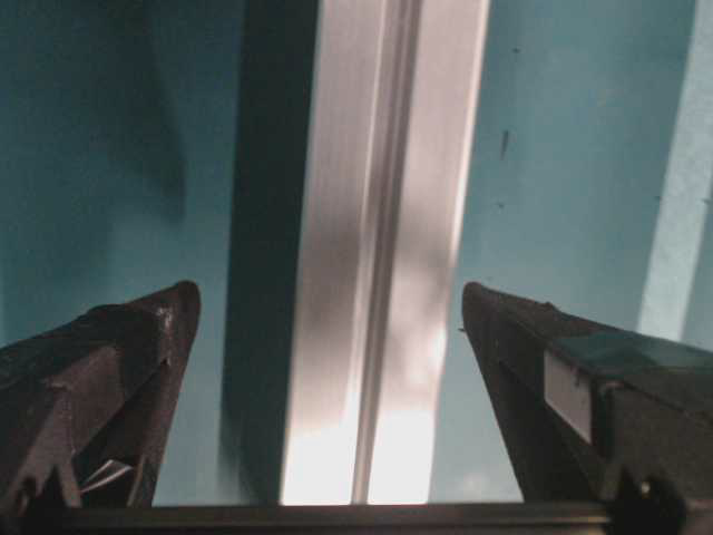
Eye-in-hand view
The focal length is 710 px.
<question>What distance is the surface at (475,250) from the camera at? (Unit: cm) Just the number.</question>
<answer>18.4</answer>
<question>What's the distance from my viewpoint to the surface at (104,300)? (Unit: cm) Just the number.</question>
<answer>19.1</answer>
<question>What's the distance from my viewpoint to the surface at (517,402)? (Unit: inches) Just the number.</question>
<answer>5.3</answer>
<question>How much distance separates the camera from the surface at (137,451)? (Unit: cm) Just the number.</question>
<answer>12.4</answer>
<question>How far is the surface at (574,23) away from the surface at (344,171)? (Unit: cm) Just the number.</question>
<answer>8.6</answer>
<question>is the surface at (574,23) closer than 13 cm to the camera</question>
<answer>No</answer>
